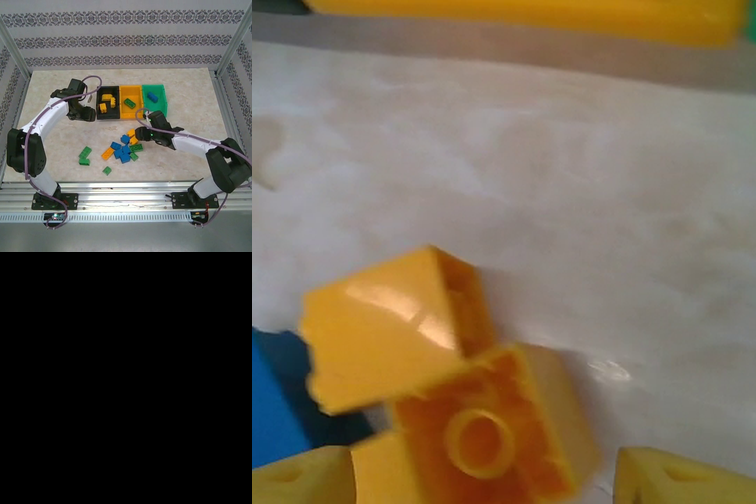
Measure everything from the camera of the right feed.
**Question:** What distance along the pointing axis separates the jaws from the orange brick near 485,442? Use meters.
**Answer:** That'd be 0.018 meters.

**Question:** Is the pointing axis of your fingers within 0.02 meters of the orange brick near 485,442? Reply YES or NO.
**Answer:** YES

